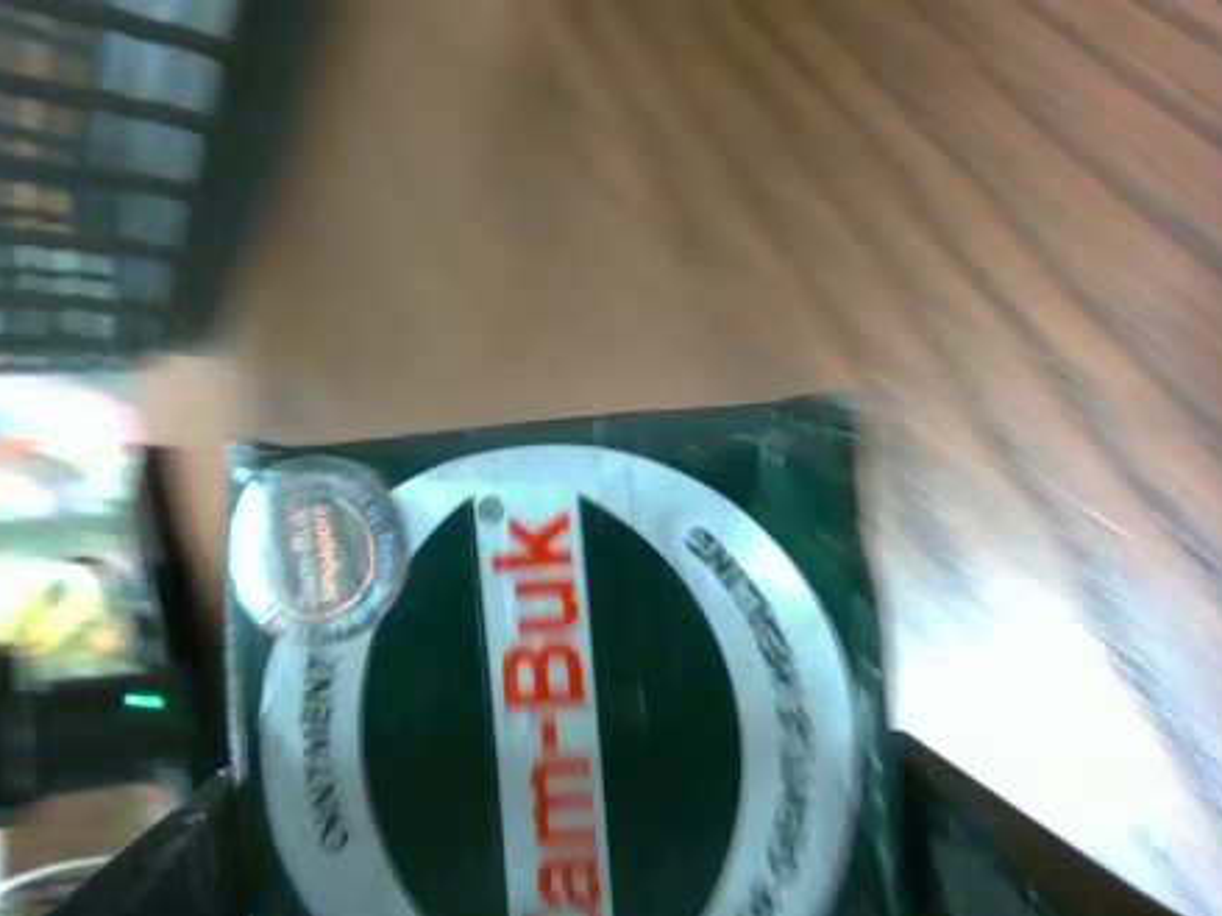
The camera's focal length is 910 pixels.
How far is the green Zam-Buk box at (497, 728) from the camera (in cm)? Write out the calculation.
Real span ~ 5.6 cm
Endpoints: (236, 750), (879, 696)
Apparent span = sqrt((879 - 236)**2 + (750 - 696)**2) = 645 px
Distance from the camera = focal length * real span / apparent span = 910 * 5.6 / 645 = 7.9 cm
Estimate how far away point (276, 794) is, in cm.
7.8
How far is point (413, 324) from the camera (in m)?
0.333
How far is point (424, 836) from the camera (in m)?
0.077
